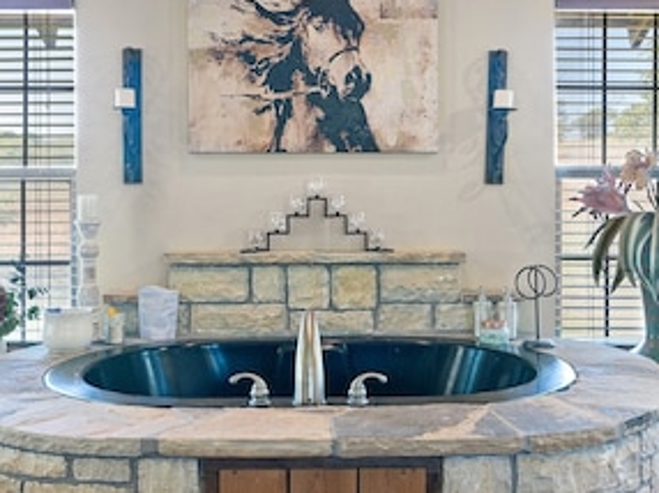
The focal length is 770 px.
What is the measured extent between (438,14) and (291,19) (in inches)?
24.6

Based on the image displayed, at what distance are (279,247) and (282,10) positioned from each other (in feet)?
3.27

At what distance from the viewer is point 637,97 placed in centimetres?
336

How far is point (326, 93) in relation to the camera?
325cm

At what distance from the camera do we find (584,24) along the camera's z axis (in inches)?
131

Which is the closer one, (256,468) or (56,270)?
(256,468)

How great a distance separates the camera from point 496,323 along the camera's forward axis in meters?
3.01

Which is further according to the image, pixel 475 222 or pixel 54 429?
pixel 475 222

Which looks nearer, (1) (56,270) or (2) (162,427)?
(2) (162,427)

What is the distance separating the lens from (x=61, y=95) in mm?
3311

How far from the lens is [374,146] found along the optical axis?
325 centimetres

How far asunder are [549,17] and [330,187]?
3.87 ft

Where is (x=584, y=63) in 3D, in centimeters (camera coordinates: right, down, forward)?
(111, -80, 335)

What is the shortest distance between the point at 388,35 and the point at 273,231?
0.96 metres

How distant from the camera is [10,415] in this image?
6.43 ft

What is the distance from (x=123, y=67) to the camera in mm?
3211

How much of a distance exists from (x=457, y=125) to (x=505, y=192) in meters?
0.35

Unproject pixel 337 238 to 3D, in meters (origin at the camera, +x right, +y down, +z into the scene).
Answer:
(0.03, -0.04, 3.27)

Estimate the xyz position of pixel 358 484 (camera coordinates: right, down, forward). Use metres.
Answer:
(0.07, 0.54, 1.76)

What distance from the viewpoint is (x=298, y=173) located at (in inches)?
129

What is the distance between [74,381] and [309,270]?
1.11 meters
